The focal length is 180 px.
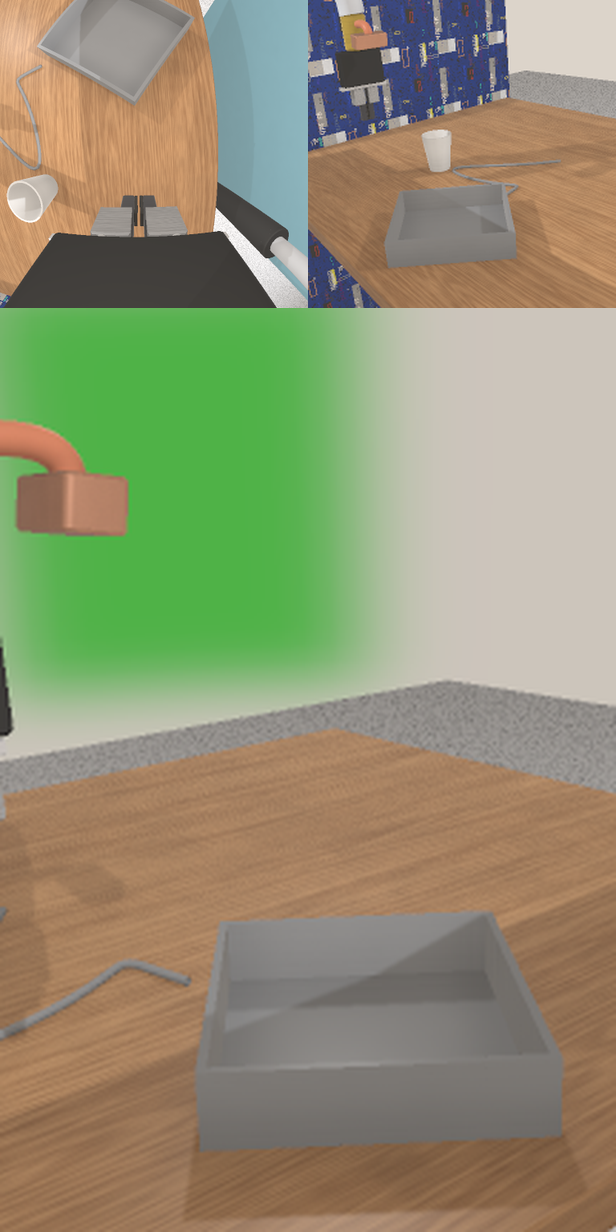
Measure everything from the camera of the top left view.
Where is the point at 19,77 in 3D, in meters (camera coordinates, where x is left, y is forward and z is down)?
(0.247, 0.254, -0.146)

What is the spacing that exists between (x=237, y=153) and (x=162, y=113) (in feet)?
2.181

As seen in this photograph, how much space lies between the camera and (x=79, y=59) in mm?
268

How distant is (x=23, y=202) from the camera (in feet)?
0.790

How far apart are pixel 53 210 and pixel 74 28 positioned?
1.144ft

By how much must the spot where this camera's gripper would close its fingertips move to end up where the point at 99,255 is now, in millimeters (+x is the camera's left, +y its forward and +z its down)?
(7, -86, 0)

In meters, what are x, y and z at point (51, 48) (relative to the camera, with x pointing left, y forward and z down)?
(0.179, 0.251, -0.191)

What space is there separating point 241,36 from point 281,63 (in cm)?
27.7

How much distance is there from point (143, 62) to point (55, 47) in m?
0.165

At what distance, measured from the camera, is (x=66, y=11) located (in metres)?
0.216

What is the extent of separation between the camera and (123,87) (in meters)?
0.284

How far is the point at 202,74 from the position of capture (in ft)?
0.975

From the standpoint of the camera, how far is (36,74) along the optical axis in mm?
264

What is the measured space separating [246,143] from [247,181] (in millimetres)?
171

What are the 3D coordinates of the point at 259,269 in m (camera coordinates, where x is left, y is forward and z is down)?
(-1.182, 1.490, 1.232)

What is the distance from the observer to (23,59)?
0.255 m

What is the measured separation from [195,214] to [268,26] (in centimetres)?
66.5

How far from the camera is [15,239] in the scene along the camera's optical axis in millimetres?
300

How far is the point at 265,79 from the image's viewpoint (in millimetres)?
554
